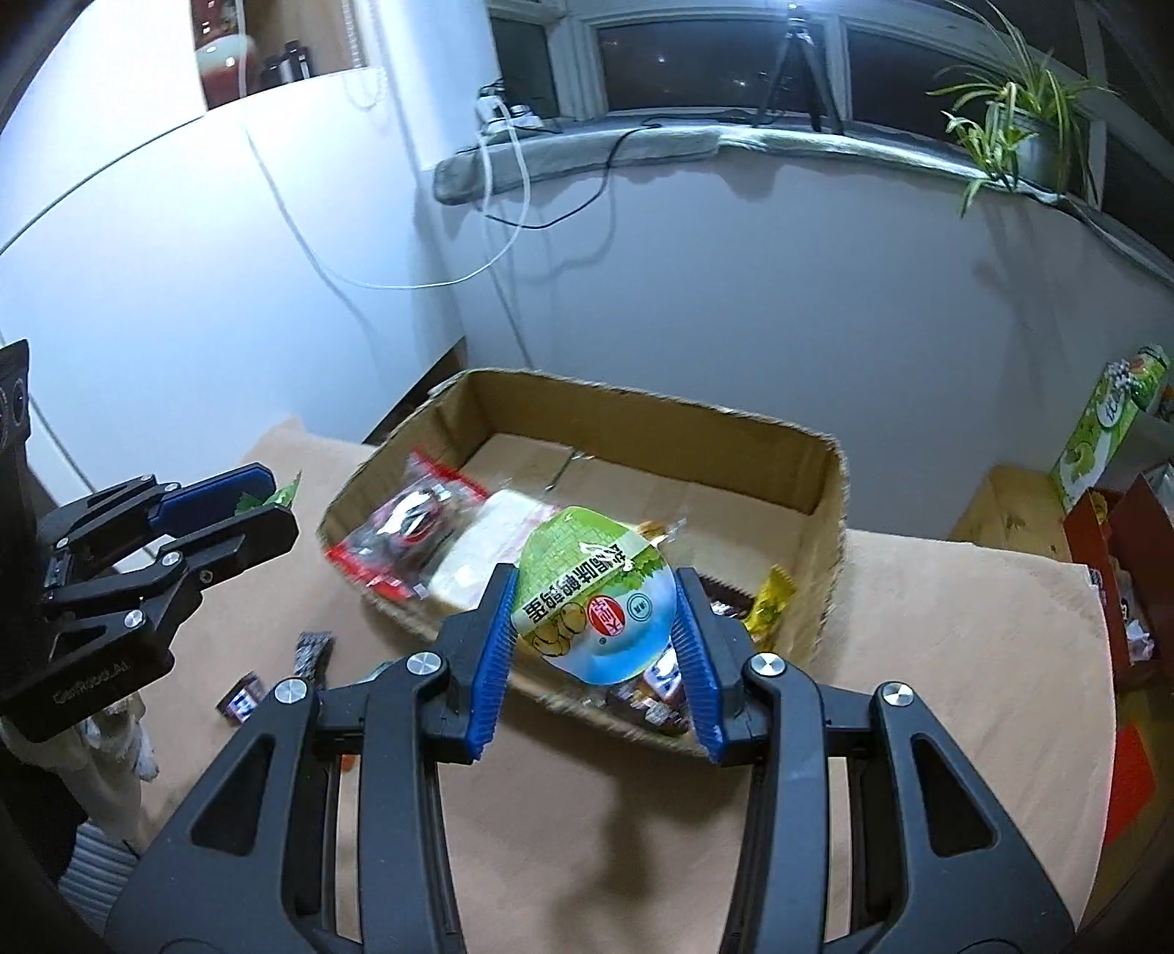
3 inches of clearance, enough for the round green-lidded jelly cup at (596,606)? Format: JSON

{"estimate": true}

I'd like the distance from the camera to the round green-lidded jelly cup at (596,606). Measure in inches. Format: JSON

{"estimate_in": 4.1}

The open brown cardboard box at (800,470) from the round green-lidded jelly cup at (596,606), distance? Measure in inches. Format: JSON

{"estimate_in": 7.2}

